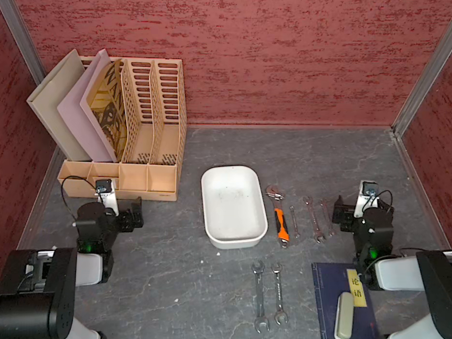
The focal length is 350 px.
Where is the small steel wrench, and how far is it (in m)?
(307, 202), 1.038 m
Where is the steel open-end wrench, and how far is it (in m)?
(257, 268), 0.913 m
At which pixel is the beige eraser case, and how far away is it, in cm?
(344, 330), 77.6 cm
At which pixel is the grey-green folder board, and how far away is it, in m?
(45, 102), 0.890 m
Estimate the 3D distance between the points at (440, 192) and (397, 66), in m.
0.41
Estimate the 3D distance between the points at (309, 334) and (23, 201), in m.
0.86
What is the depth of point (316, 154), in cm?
115.8
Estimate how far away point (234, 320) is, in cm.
83.0
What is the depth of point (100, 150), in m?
0.99
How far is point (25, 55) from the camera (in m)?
1.01
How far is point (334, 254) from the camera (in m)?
0.94
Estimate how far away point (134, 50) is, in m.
1.03
